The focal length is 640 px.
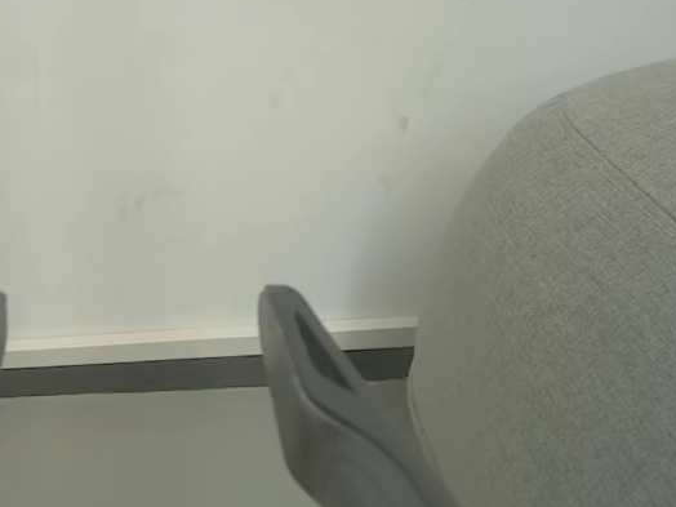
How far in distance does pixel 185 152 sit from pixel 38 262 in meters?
0.154

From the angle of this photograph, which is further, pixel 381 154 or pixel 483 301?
pixel 381 154

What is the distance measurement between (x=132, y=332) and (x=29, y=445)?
0.140m

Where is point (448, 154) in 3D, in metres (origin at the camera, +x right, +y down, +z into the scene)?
(0.072, -0.068, 0.478)

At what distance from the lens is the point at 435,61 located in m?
0.440

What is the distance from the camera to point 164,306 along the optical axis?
1.688 ft

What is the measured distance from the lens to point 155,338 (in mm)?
526

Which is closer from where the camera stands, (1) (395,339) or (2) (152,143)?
(2) (152,143)

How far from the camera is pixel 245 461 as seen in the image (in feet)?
1.688

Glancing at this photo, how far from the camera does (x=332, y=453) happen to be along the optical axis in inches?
3.28

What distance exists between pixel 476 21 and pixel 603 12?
2.93 inches

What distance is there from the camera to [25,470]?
48.5 centimetres

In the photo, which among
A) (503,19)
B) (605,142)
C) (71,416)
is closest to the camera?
(605,142)

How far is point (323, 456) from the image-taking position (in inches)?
3.35

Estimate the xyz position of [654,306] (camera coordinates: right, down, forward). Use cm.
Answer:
(10.1, 1.8, 24.1)

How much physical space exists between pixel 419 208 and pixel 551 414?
0.826ft

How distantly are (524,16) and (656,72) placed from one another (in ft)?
0.383

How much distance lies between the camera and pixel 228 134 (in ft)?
1.447

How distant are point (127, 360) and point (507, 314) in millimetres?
344

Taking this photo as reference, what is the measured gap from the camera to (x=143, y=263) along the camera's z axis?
48.8 cm

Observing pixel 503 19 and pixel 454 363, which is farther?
pixel 503 19

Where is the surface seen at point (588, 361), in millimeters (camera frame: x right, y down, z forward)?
(87, 39, 255)

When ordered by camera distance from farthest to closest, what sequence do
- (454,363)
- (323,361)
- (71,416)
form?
(71,416), (454,363), (323,361)
